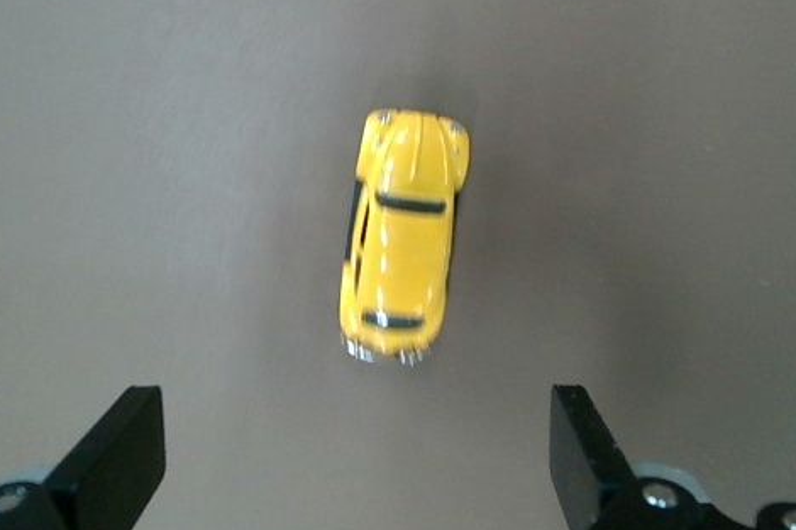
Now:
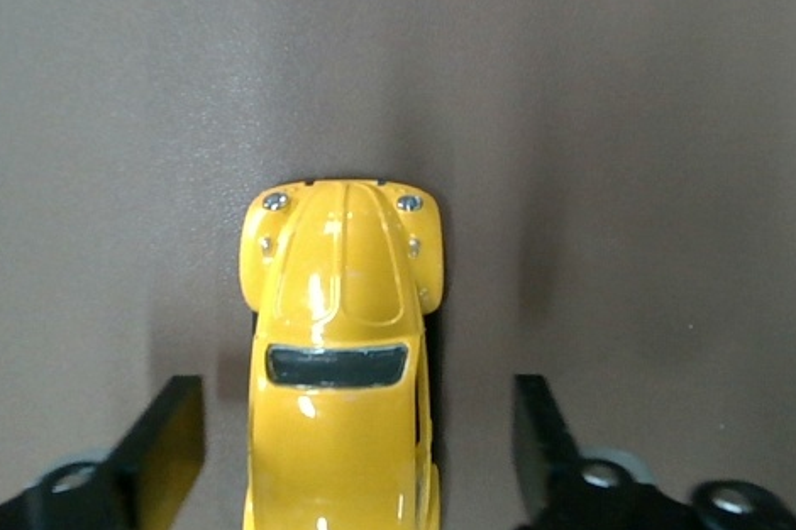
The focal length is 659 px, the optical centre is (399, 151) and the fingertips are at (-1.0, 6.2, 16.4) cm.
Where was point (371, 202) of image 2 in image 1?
[435, 125]
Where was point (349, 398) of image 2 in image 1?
[416, 221]
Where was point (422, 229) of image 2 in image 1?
[460, 143]
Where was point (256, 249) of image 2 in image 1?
[370, 143]
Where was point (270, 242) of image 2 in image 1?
[378, 140]
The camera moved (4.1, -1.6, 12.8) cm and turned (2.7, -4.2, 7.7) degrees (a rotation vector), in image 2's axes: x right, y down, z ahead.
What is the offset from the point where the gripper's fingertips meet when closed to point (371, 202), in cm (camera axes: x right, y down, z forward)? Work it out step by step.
Same point in image 1: (435, 125)
Lens distortion: small
Corrected for the turn = (435, 125) rotated by (-2.7, 4.2, -7.7) degrees = (482, 148)
Shift in x = 482 - 371 = 111 px
Pixels from centre = 482 - 399 = 83 px
Depth = (focal length * move right - pixels from centre * move ahead) / shift = (659 * 4.1 - 83 * 12.8) / 111 = (2701.9 - 1062.4) / 111 = 1639.5 / 111 = 14.8 cm
Right of the camera = (x - centre x) * depth / focal length = (371 - 399) * 14.8 / 659 = -0.6 cm
Down from the camera = (y - centre y) * depth / focal length = (202 - 151) * 14.8 / 659 = 1.1 cm
Offset = (right, down, depth) - fingertips = (-0.6, 1.1, 14.8) - (-1.0, 6.2, 16.4) = (0.4, -5.1, -1.6) cm
Between the fingers? no
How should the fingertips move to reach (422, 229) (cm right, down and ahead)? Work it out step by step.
Same point in image 1: (460, 143)
Lens distortion: small
Corrected for the turn = (460, 143) rotated by (-2.7, 4.2, -7.7) degrees = (509, 163)
Shift in x = 509 - 422 = 87 px
Pixels from centre = 509 - 399 = 110 px
Depth = (focal length * move right - pixels from centre * move ahead) / shift = (659 * 4.1 - 110 * 12.8) / 87 = (2701.9 - 1408) / 87 = 1293.9 / 87 = 14.9 cm
Right of the camera = (x - centre x) * depth / focal length = (422 - 399) * 14.9 / 659 = 0.5 cm
Down from the camera = (y - centre y) * depth / focal length = (229 - 151) * 14.9 / 659 = 1.8 cm
Offset = (right, down, depth) - fingertips = (0.5, 1.8, 14.9) - (-1.0, 6.2, 16.4) = (1.5, -4.4, -1.5) cm
Between the fingers? no
